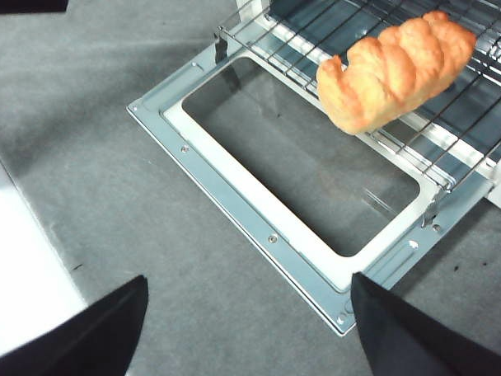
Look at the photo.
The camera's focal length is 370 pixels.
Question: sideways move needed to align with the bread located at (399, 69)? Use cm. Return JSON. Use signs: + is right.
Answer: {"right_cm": 9.7}

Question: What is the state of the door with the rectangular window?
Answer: Open

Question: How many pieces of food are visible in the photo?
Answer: One

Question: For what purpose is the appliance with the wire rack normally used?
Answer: Toasting or baking food

